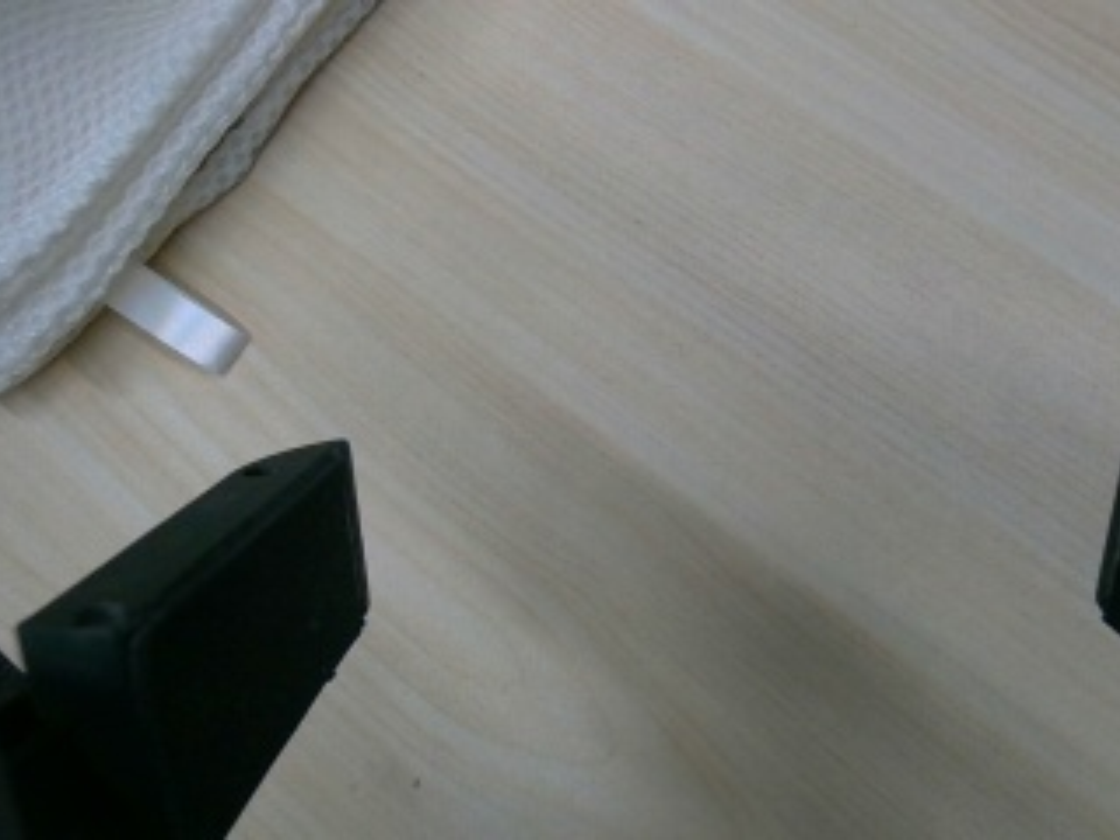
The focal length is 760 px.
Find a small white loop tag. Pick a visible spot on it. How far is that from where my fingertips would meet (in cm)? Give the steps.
Where the fingertips would meet: at (723, 478), depth ~ 11.2 cm
Small white loop tag: at (180, 320), depth ~ 16.2 cm
Ahead = object depth - fingertip depth = 16.2 - 11.2 = 5.0 cm
Right of the fingertips ~ -11.3 cm
Down from the fingertips ~ -3.0 cm
Total distance = sqrt(ahead**2 + right**2 + down**2) = sqrt(5.0**2 + (-11.3)**2 + (-3.0)**2) = 12.7 cm
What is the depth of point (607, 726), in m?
0.142
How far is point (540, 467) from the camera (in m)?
0.152
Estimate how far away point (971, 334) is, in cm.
15.0
